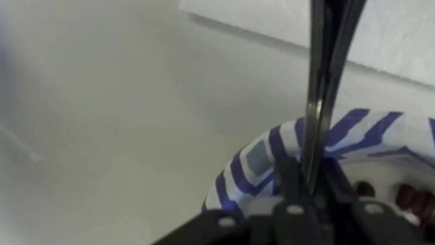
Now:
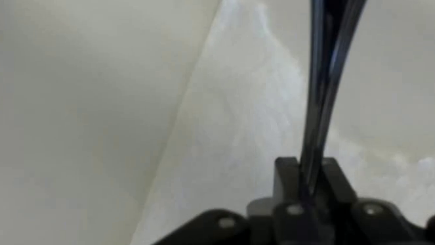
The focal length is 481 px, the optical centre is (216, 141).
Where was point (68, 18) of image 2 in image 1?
out of view
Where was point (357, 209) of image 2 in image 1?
on the gripper
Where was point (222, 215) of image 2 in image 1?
on the gripper
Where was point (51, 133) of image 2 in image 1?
out of view
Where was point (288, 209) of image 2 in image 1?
on the gripper
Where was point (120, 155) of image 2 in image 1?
out of view
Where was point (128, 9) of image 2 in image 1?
out of view
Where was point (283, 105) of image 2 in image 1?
out of view
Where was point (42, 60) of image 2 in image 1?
out of view
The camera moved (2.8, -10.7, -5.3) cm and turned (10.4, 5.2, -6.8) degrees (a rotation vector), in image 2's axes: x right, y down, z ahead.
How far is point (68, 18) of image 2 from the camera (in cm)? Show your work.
Match in image 1: out of view, so can't triangulate
Depth by eye ≈ 29.2 cm
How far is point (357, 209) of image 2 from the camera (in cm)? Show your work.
Match in image 1: it moves with the camera, so can't triangulate
Depth by eye ≈ 12.9 cm
